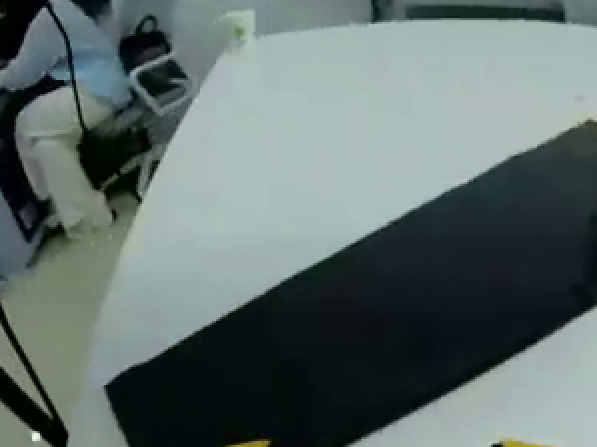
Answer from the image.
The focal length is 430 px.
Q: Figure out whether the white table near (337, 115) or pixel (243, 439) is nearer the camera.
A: Pixel (243, 439)
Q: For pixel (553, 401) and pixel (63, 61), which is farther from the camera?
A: Pixel (63, 61)
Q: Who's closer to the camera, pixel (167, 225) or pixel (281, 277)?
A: Pixel (281, 277)
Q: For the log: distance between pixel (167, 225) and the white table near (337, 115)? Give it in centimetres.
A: Around 21.8 centimeters
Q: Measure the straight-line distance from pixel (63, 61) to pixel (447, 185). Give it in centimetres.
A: Around 176.6 centimeters
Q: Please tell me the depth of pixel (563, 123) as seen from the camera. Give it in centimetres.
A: Around 36.9 centimeters
